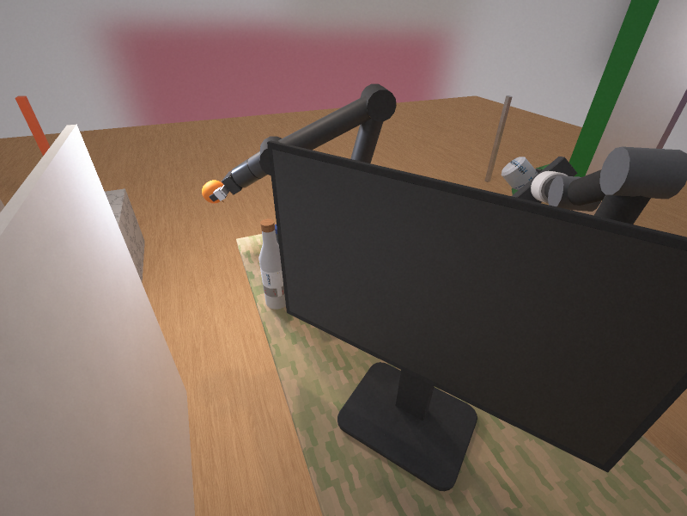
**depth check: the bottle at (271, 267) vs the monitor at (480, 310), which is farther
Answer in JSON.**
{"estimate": "bottle"}

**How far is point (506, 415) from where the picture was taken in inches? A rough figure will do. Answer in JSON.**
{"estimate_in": 20}

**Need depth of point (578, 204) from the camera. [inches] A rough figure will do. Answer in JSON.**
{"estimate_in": 26}

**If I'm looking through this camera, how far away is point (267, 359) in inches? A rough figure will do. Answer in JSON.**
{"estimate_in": 63}

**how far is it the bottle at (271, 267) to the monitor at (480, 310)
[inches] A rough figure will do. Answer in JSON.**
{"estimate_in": 20}

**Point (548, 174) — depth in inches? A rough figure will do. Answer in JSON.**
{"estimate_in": 30}

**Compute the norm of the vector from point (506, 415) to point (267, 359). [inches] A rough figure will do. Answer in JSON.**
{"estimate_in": 49}

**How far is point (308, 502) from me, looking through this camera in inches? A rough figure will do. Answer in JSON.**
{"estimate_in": 45}

